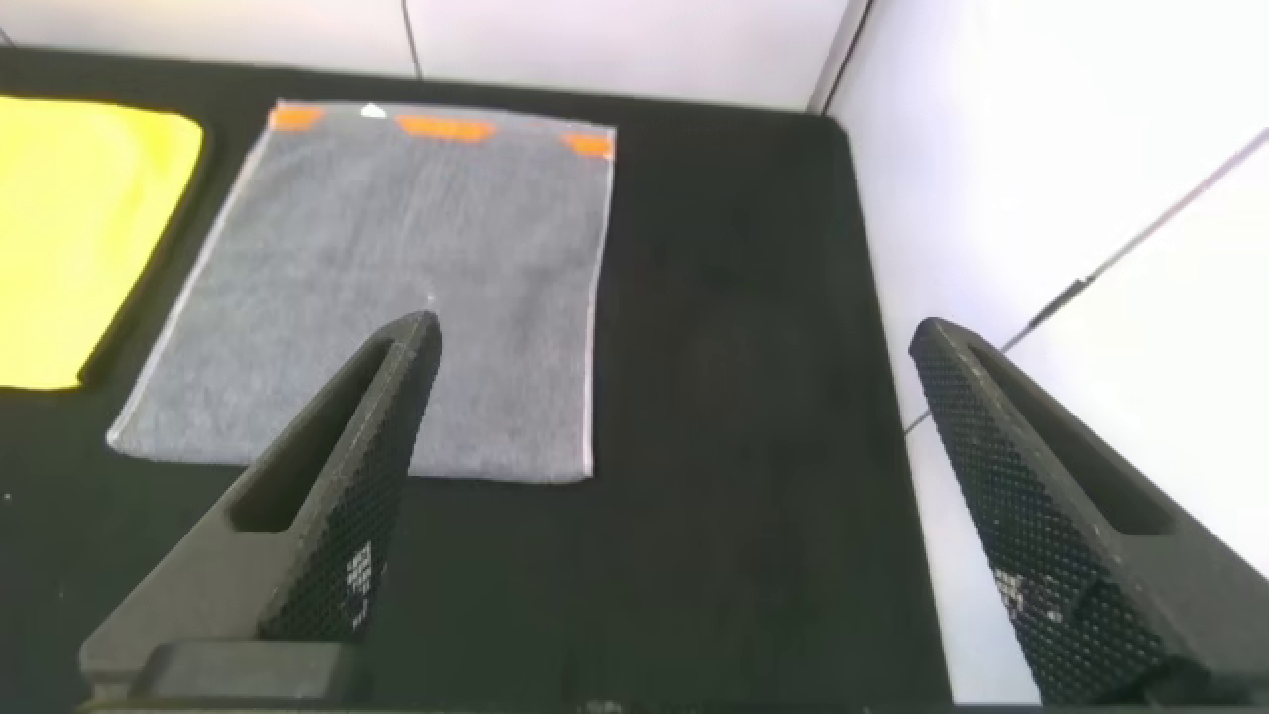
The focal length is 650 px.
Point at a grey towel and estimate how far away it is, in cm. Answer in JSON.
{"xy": [377, 288], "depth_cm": 51.0}
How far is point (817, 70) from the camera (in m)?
0.65
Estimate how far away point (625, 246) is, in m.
0.56
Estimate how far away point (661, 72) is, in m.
0.65
